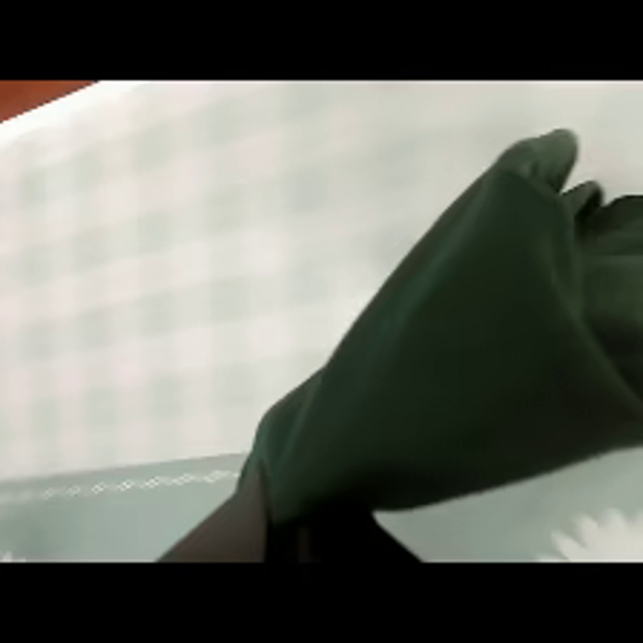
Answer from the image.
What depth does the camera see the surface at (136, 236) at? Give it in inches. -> 25.1 inches
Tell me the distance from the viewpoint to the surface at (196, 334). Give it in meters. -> 0.613 meters
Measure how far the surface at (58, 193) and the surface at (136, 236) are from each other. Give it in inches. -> 4.4 inches
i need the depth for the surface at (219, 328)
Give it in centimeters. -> 60.2 centimeters
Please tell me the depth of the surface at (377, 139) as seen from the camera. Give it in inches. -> 20.9 inches
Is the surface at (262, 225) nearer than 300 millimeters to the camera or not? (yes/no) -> no
